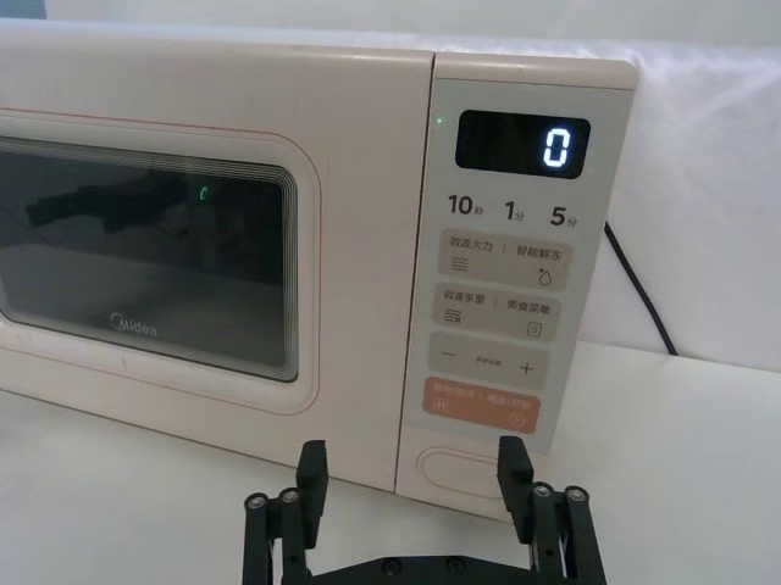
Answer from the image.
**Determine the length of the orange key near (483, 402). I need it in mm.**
Around 59 mm

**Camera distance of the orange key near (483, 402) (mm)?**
Around 248 mm

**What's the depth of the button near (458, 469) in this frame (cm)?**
Around 26.7 cm

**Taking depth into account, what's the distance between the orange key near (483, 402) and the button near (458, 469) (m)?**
Around 0.047 m

